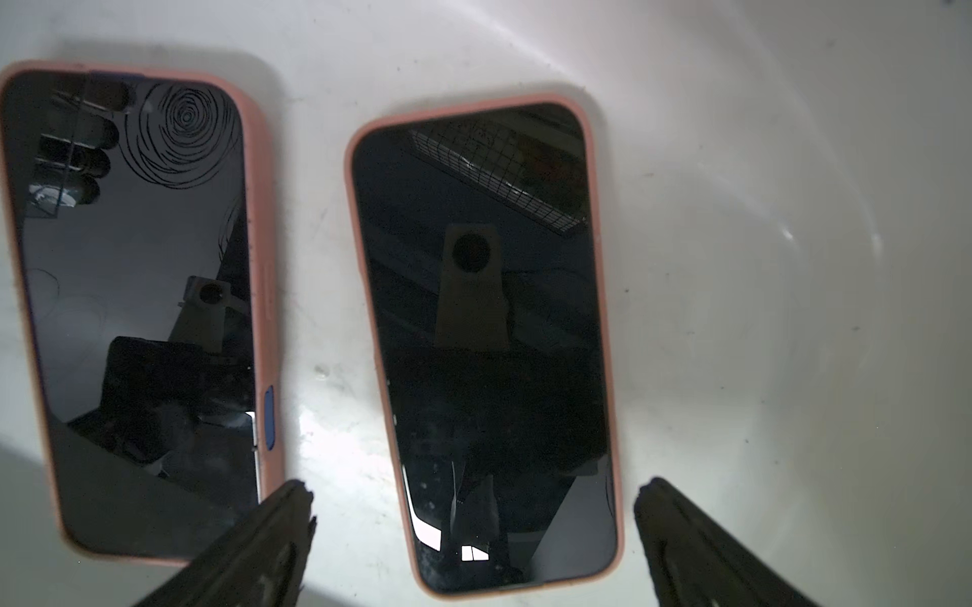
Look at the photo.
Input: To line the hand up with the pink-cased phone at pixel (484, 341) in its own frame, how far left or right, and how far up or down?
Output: Right by 2 millimeters; up by 27 millimeters.
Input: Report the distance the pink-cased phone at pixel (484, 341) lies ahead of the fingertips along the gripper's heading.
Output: Around 33 millimeters.
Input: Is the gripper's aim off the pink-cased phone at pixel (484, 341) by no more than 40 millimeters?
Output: Yes.
